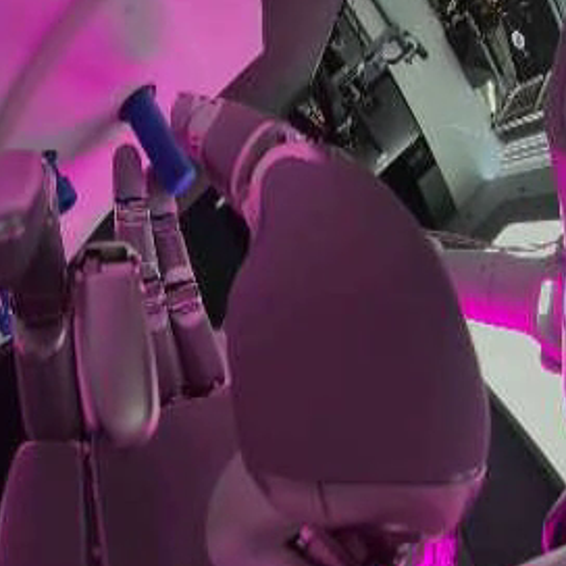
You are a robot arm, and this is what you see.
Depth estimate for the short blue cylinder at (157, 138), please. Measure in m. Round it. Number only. 0.11
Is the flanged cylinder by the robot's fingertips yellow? No, the flanged cylinder by the robot's fingertips is blue.
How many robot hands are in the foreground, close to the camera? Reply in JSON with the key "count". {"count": 1}
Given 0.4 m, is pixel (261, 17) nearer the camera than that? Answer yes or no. Yes
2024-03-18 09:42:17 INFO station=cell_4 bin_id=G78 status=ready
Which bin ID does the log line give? The log line gives the bin ID as G78.
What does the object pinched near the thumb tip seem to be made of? It seems to be made of plastic.
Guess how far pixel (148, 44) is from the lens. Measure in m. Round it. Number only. 0.09
